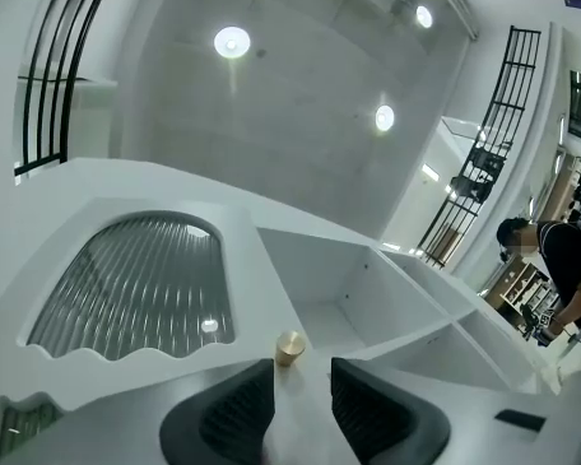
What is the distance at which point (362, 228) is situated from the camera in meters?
5.686

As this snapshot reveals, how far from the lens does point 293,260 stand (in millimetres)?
495

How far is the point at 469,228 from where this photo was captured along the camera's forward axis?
318.0 centimetres

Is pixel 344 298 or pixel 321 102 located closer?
pixel 344 298

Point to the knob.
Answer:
(289, 348)

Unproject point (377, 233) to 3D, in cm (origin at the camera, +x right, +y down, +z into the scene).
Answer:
(270.5, -1.5, 568.0)

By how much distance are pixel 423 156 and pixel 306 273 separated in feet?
18.765

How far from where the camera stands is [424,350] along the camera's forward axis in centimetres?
35.3

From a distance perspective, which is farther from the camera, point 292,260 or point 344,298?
point 344,298

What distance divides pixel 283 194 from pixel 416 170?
3638 millimetres

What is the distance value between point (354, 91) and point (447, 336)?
4.769m

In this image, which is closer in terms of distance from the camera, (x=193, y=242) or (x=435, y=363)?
(x=193, y=242)

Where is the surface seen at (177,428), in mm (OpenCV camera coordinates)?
(-36, 57, 36)

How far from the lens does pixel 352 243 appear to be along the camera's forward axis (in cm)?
54.7

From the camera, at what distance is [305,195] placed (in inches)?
189.61

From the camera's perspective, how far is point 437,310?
36.3 centimetres

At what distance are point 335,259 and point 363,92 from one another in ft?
15.257

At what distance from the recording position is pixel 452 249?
354.6 cm
